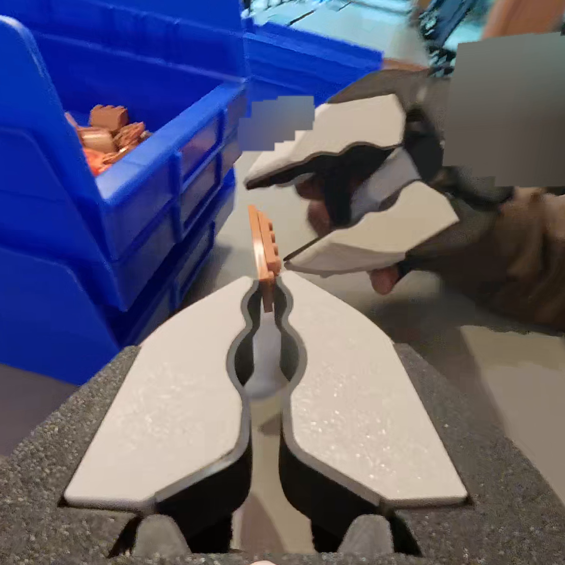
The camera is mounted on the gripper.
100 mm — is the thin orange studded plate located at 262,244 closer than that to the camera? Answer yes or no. no
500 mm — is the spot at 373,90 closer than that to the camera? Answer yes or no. yes
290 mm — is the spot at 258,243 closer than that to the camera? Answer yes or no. yes
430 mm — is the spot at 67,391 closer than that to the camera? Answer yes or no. yes
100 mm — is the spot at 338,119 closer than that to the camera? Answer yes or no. no
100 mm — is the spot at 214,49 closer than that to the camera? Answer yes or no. no
